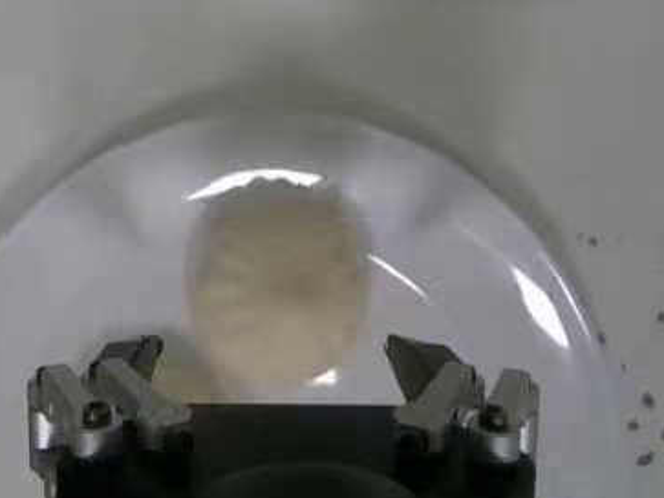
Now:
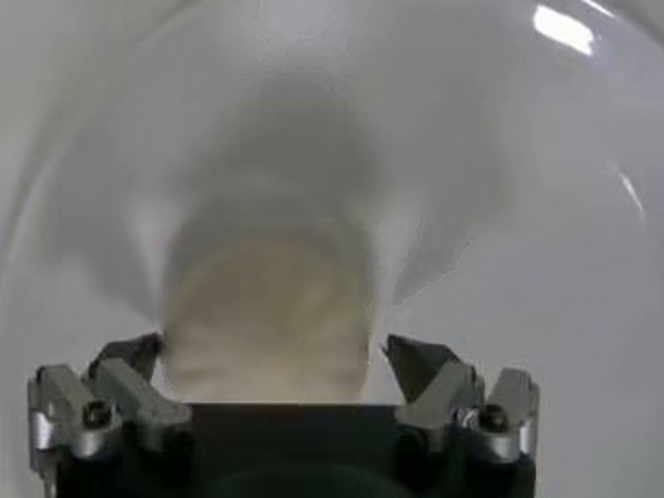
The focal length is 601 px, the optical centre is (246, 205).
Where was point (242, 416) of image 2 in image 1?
on the gripper
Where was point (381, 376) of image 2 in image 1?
hidden
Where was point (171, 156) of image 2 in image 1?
[58, 298]
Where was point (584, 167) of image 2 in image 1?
[430, 285]
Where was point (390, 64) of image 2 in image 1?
[250, 207]
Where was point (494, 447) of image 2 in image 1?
on the gripper
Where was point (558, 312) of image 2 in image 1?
hidden
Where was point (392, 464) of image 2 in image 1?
on the gripper
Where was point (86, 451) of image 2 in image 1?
on the gripper
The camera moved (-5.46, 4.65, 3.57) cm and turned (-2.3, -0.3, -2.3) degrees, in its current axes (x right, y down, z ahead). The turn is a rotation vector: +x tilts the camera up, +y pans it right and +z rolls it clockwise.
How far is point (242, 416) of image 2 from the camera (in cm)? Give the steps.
In image 1: it moves with the camera, so can't triangulate
Depth by eye ~ 15.7 cm
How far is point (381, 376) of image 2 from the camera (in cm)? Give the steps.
In image 1: hidden, so can't triangulate
Depth by eye ~ 26.5 cm
